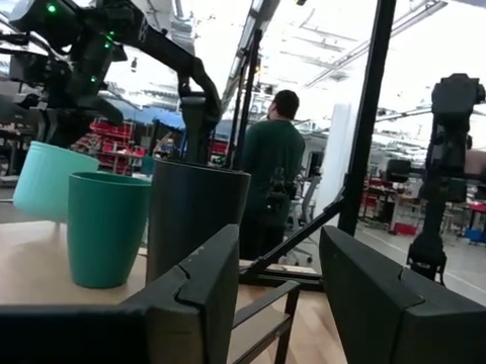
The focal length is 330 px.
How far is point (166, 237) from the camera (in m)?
0.233
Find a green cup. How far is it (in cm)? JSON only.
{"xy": [107, 196], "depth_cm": 29.1}
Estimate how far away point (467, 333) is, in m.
0.045
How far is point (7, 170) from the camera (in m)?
5.158
